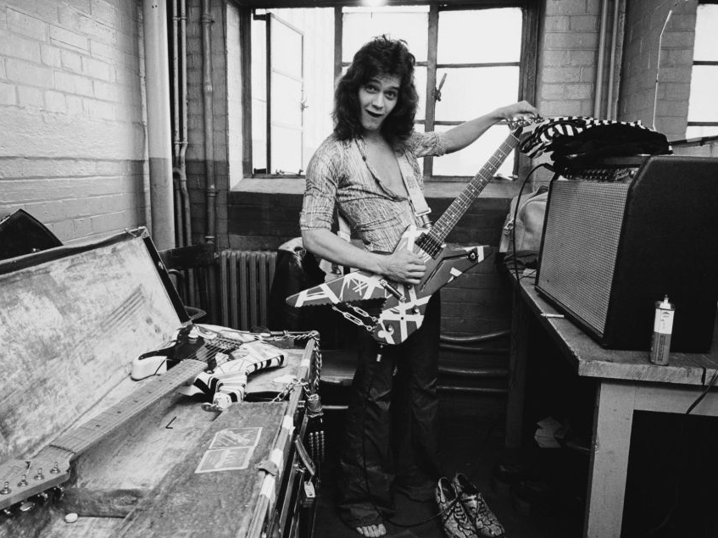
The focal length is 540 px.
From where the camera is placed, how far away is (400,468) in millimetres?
2479

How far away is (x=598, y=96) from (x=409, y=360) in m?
1.93

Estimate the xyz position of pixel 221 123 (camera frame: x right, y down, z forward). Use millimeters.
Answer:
(-877, -931, 3480)

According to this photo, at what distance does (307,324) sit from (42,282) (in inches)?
54.6

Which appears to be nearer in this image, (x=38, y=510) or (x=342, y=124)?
(x=38, y=510)

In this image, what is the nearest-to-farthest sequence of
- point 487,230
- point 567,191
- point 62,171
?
1. point 567,191
2. point 62,171
3. point 487,230

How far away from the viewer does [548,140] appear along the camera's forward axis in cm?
191

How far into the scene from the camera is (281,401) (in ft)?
5.06

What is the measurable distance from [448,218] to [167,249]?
5.52 feet

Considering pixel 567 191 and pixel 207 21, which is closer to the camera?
pixel 567 191

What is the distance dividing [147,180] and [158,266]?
122cm

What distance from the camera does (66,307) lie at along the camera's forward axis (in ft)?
5.29

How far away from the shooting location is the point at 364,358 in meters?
2.27

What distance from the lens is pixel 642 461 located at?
2.33 metres

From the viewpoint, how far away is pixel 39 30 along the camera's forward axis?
7.46 ft

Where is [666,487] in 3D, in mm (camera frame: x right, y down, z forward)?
(1226, 872, 2158)

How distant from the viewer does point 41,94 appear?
7.49 ft

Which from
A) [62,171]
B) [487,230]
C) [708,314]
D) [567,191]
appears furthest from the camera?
[487,230]

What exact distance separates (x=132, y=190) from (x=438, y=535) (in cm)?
239

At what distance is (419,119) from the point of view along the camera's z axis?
3.56 metres

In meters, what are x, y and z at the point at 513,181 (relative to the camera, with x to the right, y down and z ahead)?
(0.98, -0.55, 3.46)

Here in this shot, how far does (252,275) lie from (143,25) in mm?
1560

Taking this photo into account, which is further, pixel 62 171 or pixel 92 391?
pixel 62 171
